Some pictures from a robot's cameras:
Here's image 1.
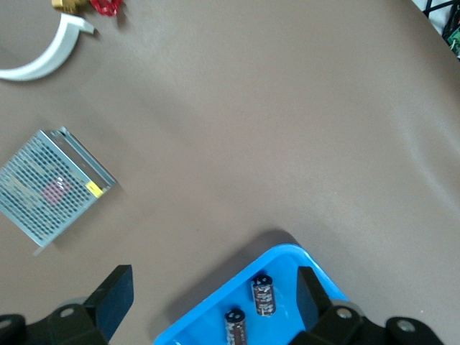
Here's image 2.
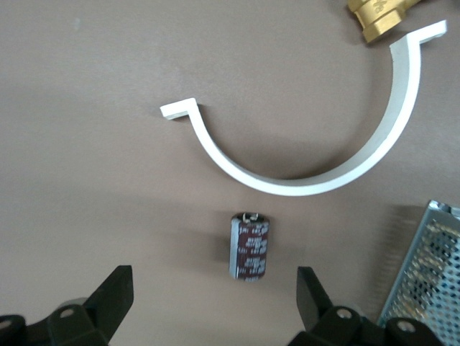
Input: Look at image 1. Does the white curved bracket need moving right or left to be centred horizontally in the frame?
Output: right
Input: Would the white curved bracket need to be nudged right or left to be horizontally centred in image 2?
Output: left
